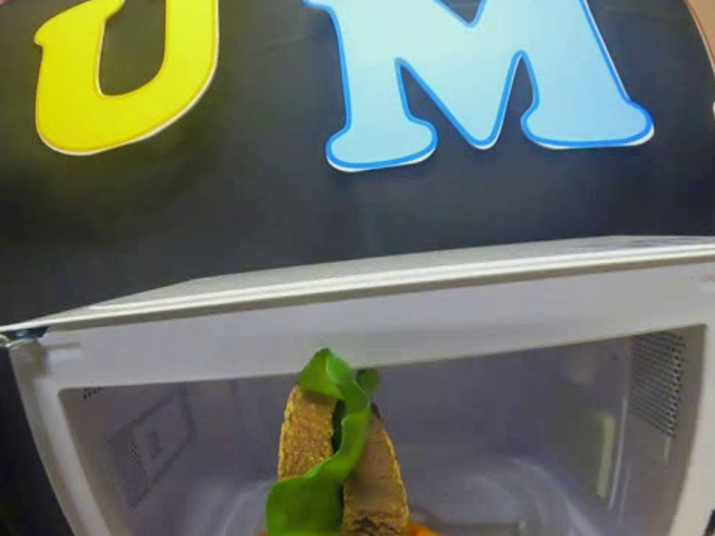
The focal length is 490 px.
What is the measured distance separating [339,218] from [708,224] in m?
0.42

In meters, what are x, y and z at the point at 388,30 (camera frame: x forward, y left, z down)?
(0.481, -0.036, -0.302)

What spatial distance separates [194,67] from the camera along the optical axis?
0.50 metres

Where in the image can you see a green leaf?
[311,521]

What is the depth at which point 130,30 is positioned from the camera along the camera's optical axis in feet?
1.70

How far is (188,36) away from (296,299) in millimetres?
519

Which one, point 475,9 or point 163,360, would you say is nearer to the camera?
point 163,360

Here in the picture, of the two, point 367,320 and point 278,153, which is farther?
point 278,153

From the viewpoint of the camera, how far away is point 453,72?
1.542ft

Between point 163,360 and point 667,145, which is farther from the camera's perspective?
point 667,145

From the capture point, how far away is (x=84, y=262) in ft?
1.70

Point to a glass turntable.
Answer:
(509, 521)

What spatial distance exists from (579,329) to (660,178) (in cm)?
41.5

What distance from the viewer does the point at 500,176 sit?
46.8cm

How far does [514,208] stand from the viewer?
0.47 m

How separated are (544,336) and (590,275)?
0.097 feet

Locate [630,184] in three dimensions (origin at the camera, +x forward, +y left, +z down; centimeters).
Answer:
(45.7, -28.7, -11.1)

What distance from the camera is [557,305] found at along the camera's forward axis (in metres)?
0.16

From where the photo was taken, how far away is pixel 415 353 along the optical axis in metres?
0.16
